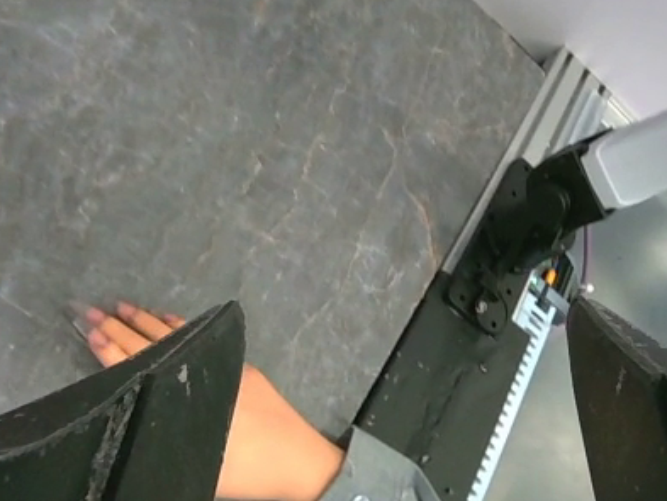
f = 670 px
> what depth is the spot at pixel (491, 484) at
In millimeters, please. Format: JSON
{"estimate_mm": 554}
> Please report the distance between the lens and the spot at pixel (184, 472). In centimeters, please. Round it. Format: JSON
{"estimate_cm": 12}
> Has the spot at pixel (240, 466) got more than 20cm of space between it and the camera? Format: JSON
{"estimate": true}
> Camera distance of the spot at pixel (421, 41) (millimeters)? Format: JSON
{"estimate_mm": 685}
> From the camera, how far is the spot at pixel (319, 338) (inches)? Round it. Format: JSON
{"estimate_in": 21}
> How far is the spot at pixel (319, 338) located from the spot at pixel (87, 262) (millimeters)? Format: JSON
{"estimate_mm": 176}
